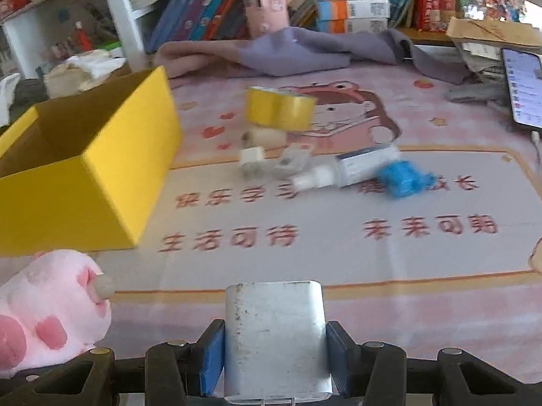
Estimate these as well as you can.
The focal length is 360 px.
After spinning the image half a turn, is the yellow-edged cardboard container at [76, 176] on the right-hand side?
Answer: yes
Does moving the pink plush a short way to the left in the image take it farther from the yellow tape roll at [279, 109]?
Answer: yes
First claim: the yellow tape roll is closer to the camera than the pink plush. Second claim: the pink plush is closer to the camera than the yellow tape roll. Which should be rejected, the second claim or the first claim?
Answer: the first claim
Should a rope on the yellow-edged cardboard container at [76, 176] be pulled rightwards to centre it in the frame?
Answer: yes
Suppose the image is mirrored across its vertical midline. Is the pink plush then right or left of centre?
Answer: right
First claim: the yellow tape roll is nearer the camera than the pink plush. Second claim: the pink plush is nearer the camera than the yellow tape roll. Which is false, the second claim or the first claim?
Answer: the first claim
